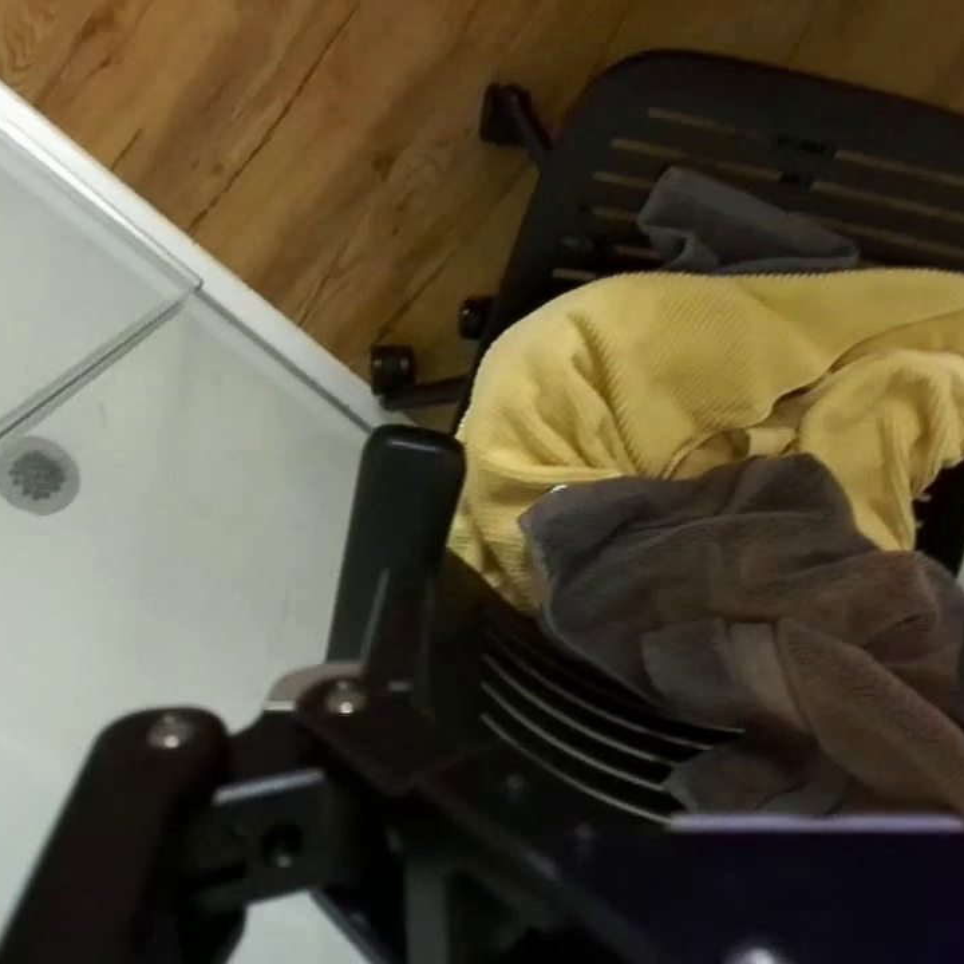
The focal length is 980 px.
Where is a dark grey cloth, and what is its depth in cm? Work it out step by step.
Position in the image: (735, 228)
Edge pixels: (644, 205), (813, 272)
Size in the image = √((813 - 644)² + (272 - 205)²) = 182 px
Physical size ≈ 14.4 cm
Distance = focal length · physical size / size in the image = 980 · 14.4 / 182 = 77.5 cm
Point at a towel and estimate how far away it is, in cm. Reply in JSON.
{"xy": [775, 604], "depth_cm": 64.3}
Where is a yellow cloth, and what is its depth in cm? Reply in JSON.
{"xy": [655, 362], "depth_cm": 75.1}
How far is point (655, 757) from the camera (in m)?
0.684
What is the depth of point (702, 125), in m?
0.757
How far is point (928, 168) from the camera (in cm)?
77.6
